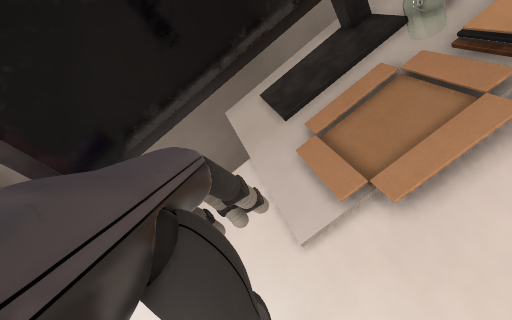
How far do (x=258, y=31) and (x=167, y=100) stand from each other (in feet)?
0.928

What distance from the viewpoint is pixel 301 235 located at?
1.322 feet

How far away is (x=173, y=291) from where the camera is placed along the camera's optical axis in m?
0.069

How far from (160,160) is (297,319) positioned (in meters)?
0.338

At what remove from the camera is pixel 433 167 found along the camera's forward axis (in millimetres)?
330

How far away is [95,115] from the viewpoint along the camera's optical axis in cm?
60.9

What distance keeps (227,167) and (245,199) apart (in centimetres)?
175.1

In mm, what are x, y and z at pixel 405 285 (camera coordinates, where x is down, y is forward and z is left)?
(146, 296, -174)

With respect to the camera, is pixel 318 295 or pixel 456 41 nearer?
pixel 318 295

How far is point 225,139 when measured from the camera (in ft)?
5.848

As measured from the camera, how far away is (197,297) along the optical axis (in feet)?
0.235

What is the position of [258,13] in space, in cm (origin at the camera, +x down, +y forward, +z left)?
(-34.7, 60.4, -0.6)

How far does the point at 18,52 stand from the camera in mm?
507

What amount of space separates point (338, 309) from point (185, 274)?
0.320 metres

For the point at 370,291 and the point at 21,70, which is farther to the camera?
the point at 21,70

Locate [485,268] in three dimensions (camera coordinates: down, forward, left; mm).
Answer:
(114, 266, -240)

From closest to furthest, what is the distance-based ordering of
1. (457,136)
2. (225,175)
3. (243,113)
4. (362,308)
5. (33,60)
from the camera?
1. (225,175)
2. (362,308)
3. (457,136)
4. (33,60)
5. (243,113)

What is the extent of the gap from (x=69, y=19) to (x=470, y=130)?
28.13 inches

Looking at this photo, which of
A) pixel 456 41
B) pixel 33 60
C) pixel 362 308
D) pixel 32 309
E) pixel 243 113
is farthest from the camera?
pixel 243 113

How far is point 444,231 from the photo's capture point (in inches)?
12.08

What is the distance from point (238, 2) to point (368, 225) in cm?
54.0

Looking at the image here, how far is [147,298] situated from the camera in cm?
7.0

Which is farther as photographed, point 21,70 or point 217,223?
point 21,70
